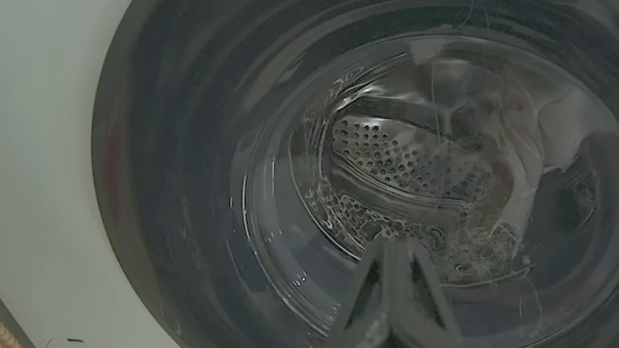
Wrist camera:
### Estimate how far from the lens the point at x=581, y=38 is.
28.1 centimetres

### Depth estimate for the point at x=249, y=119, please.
36.7 centimetres

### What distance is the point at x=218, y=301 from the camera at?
42.7 centimetres

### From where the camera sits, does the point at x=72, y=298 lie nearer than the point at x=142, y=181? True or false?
false

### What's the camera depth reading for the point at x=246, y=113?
36.3 centimetres

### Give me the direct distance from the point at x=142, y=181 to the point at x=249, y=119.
9.0 centimetres

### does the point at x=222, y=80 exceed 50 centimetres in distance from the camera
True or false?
false

